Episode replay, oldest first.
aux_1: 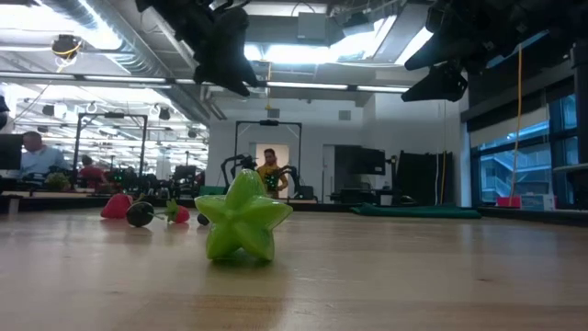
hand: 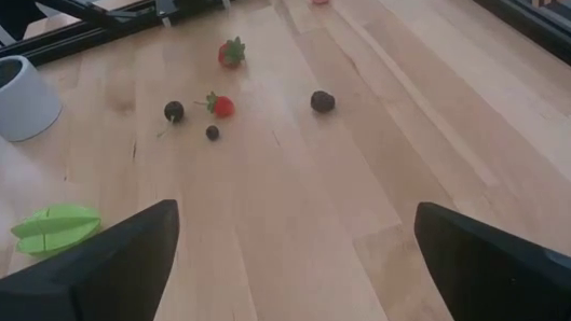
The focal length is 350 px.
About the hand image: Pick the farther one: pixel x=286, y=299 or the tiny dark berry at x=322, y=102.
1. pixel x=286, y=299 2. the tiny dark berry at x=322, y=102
2
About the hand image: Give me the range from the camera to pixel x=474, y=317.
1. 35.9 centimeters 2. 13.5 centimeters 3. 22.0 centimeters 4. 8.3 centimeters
4
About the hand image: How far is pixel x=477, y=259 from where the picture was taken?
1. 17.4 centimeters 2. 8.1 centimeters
2
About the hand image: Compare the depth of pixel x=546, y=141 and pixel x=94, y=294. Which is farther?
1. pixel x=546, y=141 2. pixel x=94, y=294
1
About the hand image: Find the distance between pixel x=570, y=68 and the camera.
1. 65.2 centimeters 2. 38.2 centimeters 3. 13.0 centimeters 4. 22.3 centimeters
2
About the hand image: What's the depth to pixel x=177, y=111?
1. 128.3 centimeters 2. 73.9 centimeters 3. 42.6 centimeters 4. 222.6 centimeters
3
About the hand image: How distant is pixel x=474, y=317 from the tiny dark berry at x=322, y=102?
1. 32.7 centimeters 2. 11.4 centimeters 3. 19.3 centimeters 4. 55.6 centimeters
1
